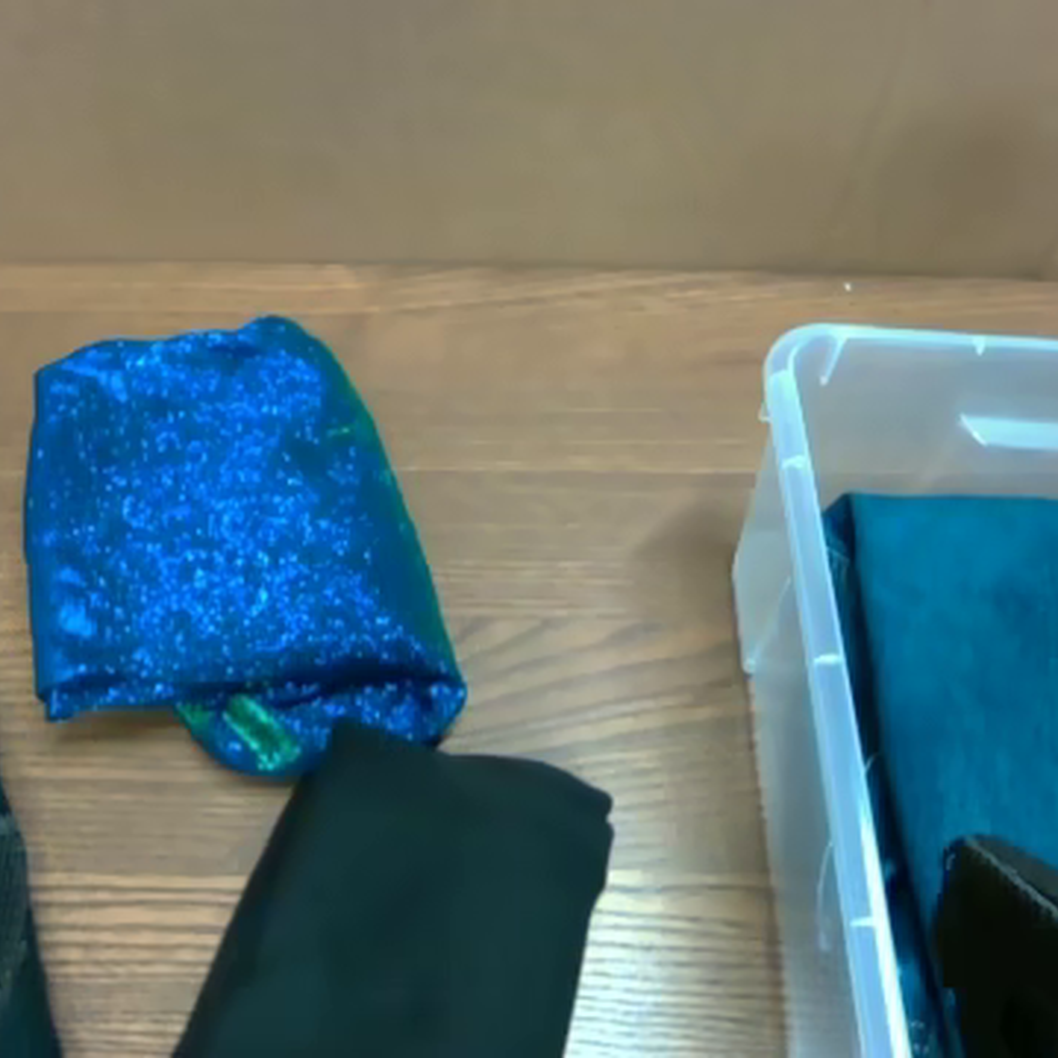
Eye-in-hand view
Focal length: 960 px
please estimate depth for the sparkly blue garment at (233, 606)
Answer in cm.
around 39.6 cm

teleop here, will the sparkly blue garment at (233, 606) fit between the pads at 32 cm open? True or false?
true

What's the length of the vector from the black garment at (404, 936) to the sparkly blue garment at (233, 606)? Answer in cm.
around 14.8 cm

